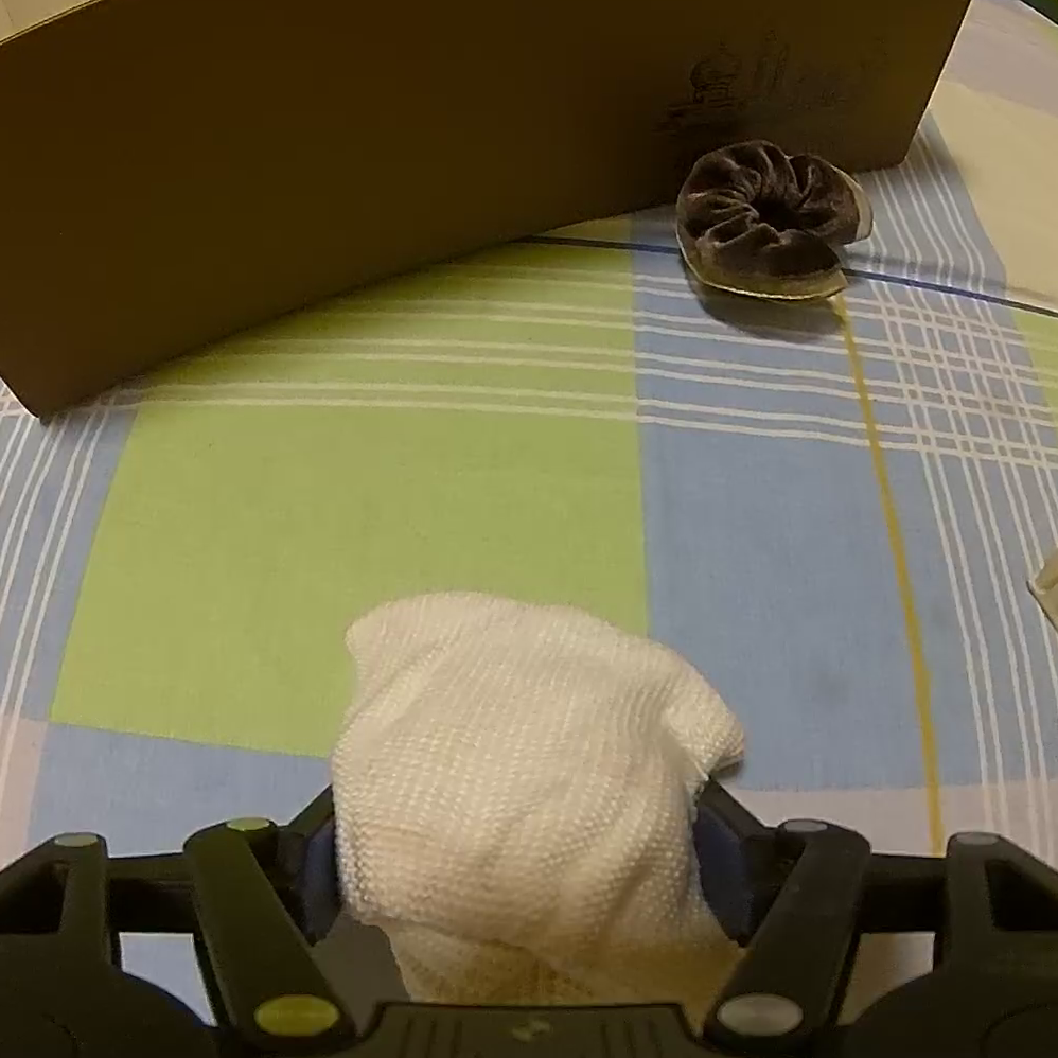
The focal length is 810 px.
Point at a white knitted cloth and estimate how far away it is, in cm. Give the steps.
Location: (540, 763)
Edges: (333, 790), (695, 813)
Size in pixels = sqrt((695 - 333)^2 + (813 - 790)^2) = 363 px
Actual size ≈ 6.0 cm
Depth = focal length * actual size / size in pixels = 810 * 6.0 / 363 = 13.4 cm
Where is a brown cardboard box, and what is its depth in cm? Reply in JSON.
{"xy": [359, 138], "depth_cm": 16.1}
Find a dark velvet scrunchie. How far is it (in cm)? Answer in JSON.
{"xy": [773, 217], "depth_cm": 20.7}
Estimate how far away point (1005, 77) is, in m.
0.300
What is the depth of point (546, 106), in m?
0.174
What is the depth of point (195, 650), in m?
0.172
